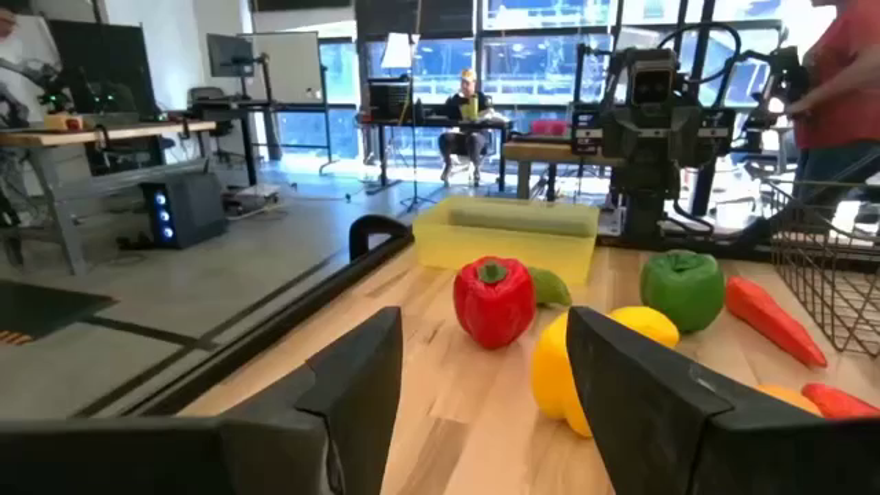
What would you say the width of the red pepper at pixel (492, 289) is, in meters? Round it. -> Best guess: 0.08 m.
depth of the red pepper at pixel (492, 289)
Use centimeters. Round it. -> Around 42 cm.
